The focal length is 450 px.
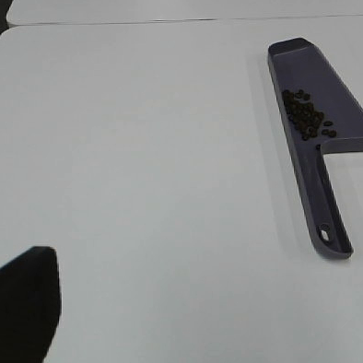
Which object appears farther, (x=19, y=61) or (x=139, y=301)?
(x=19, y=61)

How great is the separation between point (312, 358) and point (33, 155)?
332 mm

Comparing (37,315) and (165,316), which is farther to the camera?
(165,316)

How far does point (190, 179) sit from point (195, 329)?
15.0 cm

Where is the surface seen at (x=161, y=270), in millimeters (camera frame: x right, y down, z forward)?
(-17, 76, 398)

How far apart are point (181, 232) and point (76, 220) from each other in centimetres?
9.9

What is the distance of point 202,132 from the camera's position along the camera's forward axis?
498 millimetres

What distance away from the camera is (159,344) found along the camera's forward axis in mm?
360

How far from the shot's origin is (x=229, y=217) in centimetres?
42.6

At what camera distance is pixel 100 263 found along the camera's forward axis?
40.6 cm

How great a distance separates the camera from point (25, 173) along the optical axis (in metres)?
0.475

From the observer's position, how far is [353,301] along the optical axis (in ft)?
1.210

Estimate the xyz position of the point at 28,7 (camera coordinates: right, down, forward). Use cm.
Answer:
(-21.9, -25.0, 66.7)

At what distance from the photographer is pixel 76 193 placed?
455mm

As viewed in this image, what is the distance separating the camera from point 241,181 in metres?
0.452

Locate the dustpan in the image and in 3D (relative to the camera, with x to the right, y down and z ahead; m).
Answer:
(330, 190), at (0.141, 0.009, 0.424)

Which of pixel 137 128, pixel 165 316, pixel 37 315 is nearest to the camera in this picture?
pixel 37 315

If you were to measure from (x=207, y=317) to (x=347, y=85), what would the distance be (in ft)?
1.081
